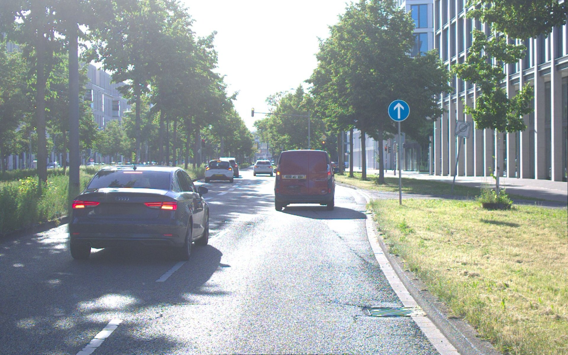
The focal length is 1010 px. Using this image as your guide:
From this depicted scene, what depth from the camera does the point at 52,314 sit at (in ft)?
32.3

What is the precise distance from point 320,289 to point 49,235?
28.5 feet

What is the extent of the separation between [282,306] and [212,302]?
2.48ft

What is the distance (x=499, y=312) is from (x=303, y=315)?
79.1 inches

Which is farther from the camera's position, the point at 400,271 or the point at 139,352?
the point at 400,271

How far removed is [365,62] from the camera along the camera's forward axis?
177ft

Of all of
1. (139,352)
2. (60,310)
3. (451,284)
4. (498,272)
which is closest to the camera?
(139,352)

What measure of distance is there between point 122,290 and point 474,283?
3.98 meters

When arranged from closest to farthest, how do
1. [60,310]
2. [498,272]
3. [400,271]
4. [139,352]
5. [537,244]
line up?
[139,352] → [60,310] → [498,272] → [400,271] → [537,244]

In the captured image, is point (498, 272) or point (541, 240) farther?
point (541, 240)

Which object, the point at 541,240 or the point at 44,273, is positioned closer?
the point at 44,273

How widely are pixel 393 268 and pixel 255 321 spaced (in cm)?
508

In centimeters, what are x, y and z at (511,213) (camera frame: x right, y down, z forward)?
(539, 92, 2381)

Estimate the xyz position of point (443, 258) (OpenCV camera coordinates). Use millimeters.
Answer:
(2184, 1139, 13711)

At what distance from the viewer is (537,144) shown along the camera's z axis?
67792 millimetres

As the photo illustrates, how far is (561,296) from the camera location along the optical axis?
9963 mm

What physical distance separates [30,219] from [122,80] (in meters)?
25.6

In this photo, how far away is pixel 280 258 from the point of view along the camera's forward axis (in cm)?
1548

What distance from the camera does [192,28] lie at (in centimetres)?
4684

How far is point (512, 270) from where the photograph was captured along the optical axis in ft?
40.6

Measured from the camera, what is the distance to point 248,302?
1086 centimetres

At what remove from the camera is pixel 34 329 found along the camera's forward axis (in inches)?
350

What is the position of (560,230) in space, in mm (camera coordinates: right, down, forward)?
(5344, 1086, 19438)
